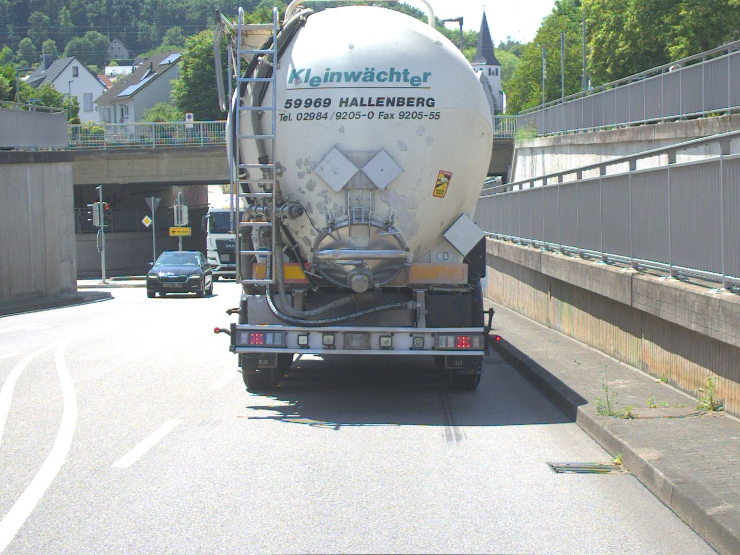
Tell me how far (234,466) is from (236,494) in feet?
4.03

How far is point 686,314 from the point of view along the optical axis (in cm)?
1460

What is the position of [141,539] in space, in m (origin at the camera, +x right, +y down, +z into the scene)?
(-1.20, 1.36, 8.33)

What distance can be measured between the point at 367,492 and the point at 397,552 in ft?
6.48

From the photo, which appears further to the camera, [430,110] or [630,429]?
[430,110]

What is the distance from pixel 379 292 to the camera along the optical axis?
46.3ft

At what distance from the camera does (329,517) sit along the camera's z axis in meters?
9.10

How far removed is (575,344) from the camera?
2212cm

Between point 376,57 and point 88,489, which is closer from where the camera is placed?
point 88,489

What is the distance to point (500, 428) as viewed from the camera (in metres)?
13.6

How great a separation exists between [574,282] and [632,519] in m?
15.8

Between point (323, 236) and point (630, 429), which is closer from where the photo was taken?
point (630, 429)

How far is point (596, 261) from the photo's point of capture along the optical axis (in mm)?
21687

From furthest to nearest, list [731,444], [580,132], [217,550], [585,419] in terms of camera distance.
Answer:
[580,132], [585,419], [731,444], [217,550]

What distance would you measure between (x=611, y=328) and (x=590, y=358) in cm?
123

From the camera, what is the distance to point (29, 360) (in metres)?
21.1

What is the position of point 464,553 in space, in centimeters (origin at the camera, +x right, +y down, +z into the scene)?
(47, 138, 795)

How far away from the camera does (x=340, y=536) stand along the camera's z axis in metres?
8.46

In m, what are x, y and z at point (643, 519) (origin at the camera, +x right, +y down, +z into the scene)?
(1.54, 1.35, 8.91)

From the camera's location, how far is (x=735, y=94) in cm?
2988

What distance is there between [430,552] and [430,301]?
6.77 m

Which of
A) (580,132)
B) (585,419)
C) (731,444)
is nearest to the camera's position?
(731,444)

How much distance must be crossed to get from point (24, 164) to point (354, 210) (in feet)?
97.1
